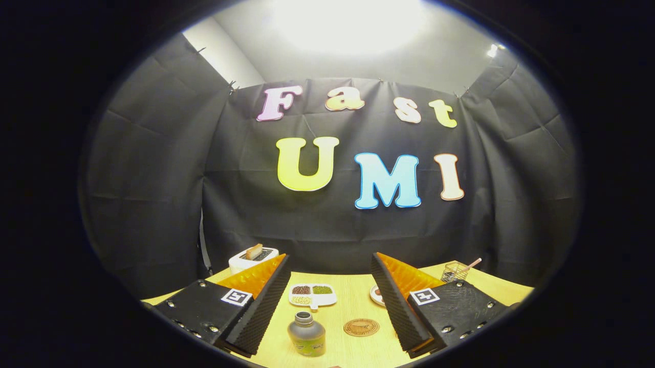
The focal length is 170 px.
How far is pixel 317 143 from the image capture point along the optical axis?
763mm

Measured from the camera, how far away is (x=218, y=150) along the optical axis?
0.752 meters

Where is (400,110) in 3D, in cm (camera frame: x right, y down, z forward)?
(39.5, -53.6, 82.0)

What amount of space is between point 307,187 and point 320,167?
116 mm

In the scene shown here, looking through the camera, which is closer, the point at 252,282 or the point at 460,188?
the point at 252,282

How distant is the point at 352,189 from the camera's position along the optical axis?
0.720 metres

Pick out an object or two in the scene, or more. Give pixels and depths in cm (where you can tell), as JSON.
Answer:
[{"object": "white toaster", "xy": [252, 258], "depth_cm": 43.6}, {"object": "yellow wooden table", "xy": [353, 298], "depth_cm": 38.5}, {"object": "white divided plate", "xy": [312, 294], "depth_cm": 39.5}, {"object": "wire basket", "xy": [455, 270]}, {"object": "small round dish", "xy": [376, 297], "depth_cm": 37.7}, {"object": "small grey bottle", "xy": [307, 335]}]

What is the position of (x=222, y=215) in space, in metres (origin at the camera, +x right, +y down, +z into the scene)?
(-0.542, 0.144, 0.694)

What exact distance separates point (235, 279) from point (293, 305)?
1.260 feet

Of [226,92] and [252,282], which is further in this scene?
[226,92]

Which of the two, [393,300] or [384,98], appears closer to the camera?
[393,300]

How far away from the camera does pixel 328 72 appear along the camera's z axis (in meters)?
1.548

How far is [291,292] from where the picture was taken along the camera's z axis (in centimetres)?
40.3

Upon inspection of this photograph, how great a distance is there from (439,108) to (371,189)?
861mm

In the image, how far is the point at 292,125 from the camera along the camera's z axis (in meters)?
0.794

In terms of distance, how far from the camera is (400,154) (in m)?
0.757

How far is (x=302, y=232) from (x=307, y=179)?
10.60 inches

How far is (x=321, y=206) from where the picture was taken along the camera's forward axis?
70.9 cm
